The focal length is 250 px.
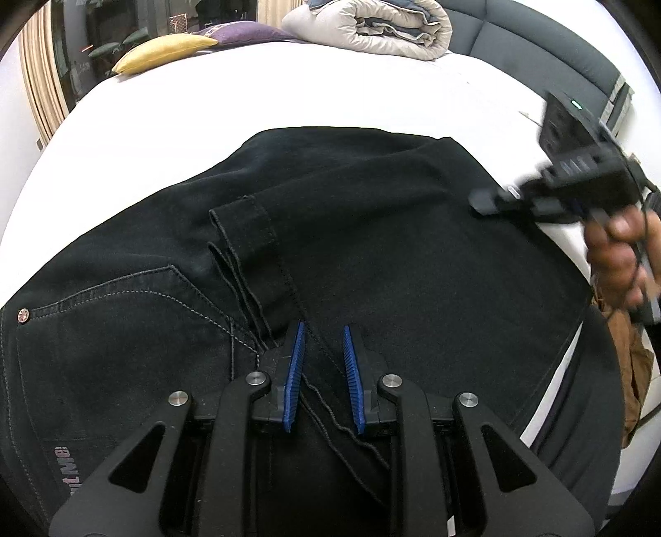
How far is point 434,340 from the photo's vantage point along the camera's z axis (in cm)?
13.5

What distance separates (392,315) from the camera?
138 mm

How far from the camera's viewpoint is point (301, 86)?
0.315m

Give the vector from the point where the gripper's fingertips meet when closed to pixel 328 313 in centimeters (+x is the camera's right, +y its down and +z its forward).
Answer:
(0.2, -1.2, 0.1)

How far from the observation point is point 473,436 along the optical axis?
50mm

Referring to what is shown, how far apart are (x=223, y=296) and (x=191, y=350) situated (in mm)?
34

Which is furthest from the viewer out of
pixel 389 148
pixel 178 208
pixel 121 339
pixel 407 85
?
pixel 407 85

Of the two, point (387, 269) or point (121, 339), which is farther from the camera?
point (387, 269)

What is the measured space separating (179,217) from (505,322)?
0.235 m

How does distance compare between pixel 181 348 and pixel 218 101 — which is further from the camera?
pixel 218 101

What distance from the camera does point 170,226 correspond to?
144mm

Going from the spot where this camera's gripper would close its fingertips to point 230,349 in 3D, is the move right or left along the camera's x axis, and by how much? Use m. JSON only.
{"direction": "left", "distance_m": 0.047}

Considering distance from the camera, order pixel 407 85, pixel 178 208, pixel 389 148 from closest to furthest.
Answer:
pixel 178 208
pixel 389 148
pixel 407 85

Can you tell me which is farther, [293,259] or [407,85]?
[407,85]

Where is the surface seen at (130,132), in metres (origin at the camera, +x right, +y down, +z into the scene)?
(-0.253, -0.178, 0.220)

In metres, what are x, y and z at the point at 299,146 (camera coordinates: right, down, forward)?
(-0.021, -0.102, 0.192)

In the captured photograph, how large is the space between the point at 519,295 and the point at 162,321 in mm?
241

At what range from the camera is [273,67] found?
1.302 ft

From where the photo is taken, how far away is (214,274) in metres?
0.134

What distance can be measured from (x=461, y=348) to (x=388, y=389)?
3.45 inches

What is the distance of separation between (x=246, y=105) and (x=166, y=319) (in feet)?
0.877

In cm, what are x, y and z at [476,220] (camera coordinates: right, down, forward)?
(12.8, -4.2, 18.5)

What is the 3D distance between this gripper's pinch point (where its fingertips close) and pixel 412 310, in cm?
5.4

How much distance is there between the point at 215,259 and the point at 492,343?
182 millimetres

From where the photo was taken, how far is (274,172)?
0.171 m

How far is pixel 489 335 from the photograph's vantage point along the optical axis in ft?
0.458

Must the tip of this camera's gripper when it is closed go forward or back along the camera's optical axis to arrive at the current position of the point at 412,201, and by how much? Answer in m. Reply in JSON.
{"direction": "forward", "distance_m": 0.048}
